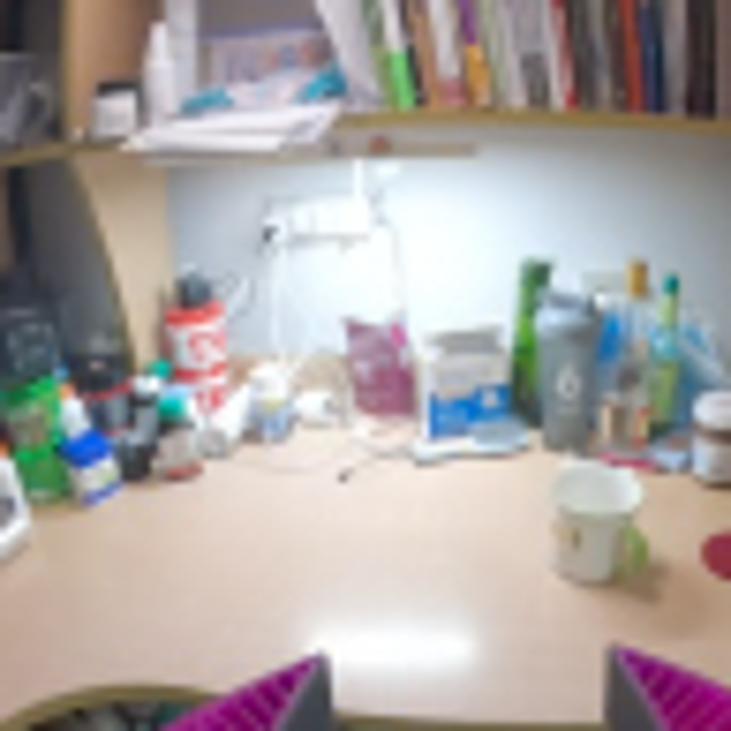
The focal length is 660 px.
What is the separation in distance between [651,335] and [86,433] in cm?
78.4

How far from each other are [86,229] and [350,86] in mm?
714

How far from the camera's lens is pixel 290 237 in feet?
3.793

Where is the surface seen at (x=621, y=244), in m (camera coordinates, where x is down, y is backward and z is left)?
(-0.213, -1.062, -0.433)

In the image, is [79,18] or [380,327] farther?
[380,327]

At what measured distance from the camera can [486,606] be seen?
2.018 ft

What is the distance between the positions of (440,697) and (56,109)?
0.916 m

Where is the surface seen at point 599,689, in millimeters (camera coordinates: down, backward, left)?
(279, -492, -193)

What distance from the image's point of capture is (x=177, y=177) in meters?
1.146

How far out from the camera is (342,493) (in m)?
0.841

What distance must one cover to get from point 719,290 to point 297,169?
0.776m

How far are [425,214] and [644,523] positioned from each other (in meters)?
0.635

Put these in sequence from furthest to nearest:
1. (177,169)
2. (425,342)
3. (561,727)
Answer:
(177,169)
(425,342)
(561,727)

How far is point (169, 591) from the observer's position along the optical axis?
669 millimetres

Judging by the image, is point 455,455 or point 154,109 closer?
point 154,109

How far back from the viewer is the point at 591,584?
2.057ft

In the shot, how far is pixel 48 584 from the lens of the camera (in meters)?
0.685

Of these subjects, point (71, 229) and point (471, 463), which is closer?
point (471, 463)

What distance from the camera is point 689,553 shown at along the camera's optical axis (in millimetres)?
649

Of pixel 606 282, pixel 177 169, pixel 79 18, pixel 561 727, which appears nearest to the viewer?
pixel 561 727

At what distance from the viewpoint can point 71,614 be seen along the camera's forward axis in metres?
0.633

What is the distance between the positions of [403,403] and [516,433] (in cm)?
18.4

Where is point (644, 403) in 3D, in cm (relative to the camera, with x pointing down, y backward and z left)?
(4.9, -84.4, -37.8)
